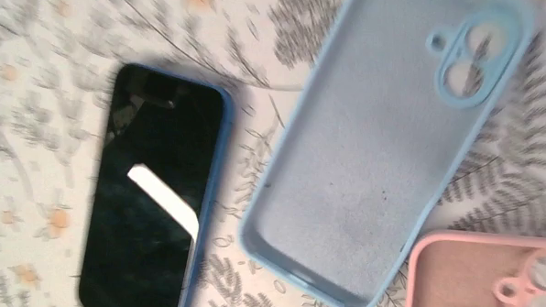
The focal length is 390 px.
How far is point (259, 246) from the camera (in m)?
0.205
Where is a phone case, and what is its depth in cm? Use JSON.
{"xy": [387, 120], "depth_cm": 18.1}
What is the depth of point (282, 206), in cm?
19.9
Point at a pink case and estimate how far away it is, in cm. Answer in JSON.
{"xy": [464, 264], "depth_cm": 17.7}
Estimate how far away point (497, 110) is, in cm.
16.8
